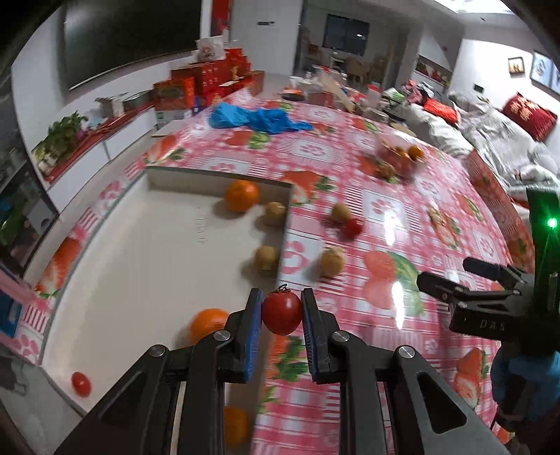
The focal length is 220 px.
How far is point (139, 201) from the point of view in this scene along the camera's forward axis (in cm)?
24.6

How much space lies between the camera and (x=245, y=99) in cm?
54.1

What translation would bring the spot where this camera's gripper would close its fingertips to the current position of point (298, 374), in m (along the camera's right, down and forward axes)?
(0.013, 0.077, 0.023)

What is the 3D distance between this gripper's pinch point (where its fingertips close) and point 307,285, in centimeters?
8.1

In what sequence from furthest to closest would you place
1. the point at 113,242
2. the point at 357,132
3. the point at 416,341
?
the point at 357,132 → the point at 113,242 → the point at 416,341

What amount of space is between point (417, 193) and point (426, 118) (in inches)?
75.78

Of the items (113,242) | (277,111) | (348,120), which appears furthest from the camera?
(348,120)

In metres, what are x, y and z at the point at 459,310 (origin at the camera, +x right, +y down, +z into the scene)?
(0.112, 0.045, 0.096)

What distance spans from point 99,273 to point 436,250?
0.439 metres

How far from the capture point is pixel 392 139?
0.393 m

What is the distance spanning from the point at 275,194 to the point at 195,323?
0.571ft

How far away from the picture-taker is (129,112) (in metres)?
1.172

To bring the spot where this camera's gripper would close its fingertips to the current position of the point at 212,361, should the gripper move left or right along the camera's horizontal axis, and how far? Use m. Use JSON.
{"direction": "left", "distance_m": 0.024}

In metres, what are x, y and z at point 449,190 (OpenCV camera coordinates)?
(0.387, -0.112, 0.379)

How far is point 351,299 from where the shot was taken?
0.202 meters

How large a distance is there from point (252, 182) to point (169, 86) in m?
1.766

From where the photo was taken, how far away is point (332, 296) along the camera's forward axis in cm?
20.2

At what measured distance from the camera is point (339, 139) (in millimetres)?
433

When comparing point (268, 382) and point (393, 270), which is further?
point (393, 270)

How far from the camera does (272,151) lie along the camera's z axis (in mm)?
361

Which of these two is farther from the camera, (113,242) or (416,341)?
(113,242)

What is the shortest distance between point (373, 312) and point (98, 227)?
310mm

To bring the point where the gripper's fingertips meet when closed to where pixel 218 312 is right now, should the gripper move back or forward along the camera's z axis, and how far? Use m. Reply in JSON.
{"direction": "forward", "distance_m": 0.018}

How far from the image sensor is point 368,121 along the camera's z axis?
54.5 cm

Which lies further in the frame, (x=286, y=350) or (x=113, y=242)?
(x=113, y=242)

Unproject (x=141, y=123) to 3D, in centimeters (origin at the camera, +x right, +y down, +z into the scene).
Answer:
(-116.5, -95.8, 131.8)

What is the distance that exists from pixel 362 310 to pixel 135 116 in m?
1.898
